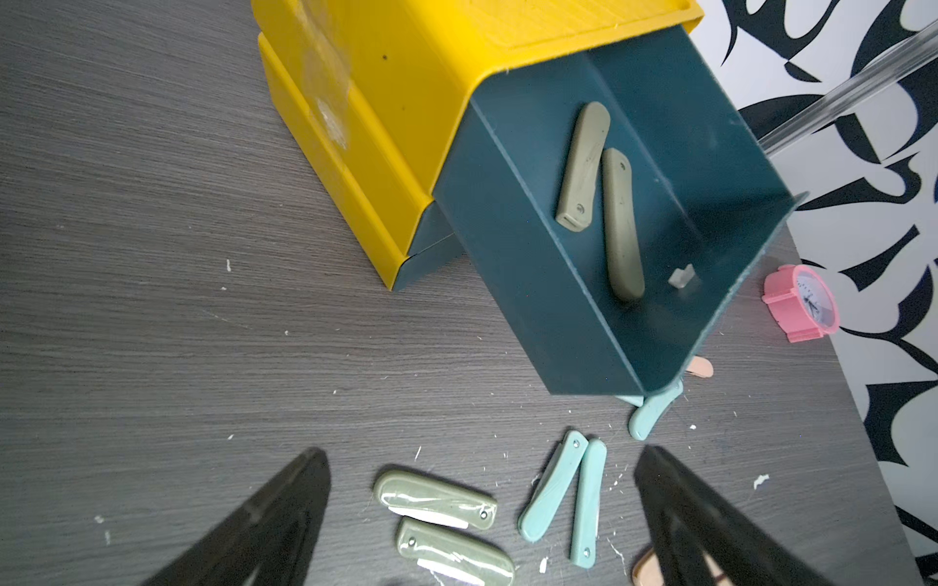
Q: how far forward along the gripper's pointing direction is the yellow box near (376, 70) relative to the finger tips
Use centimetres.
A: 11.1 centimetres
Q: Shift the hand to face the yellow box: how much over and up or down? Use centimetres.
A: left 4.6 centimetres, then up 10.1 centimetres
